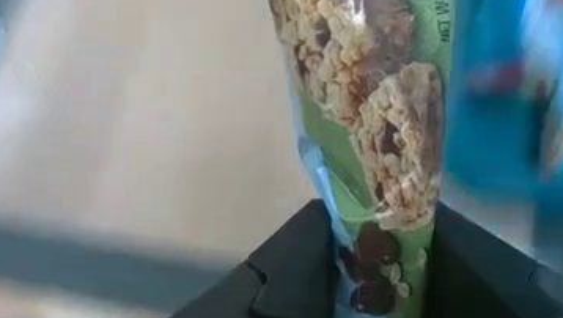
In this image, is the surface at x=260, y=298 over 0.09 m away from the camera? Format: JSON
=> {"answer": false}
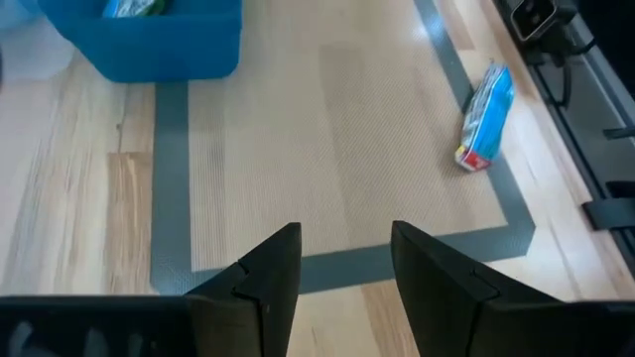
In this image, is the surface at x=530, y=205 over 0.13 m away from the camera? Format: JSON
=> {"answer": true}
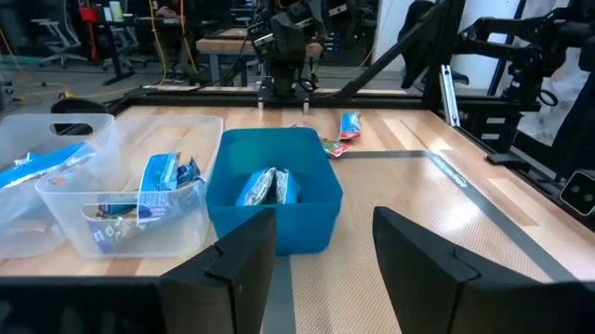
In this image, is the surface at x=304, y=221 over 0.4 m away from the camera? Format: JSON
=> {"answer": false}
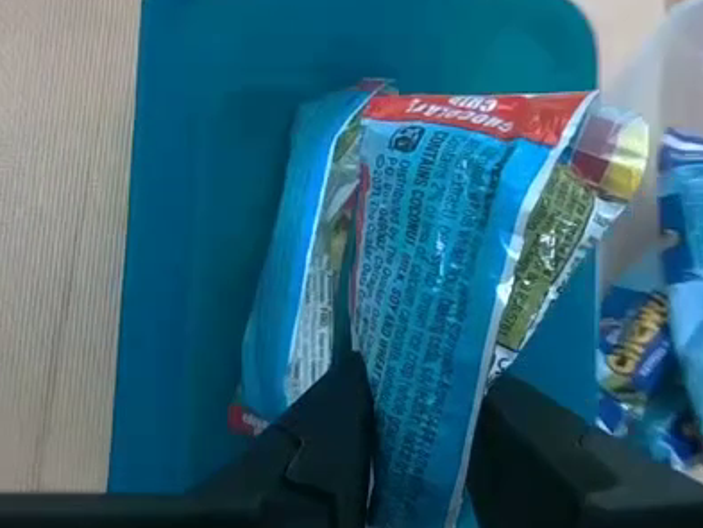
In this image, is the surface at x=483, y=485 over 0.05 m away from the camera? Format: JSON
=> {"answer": true}
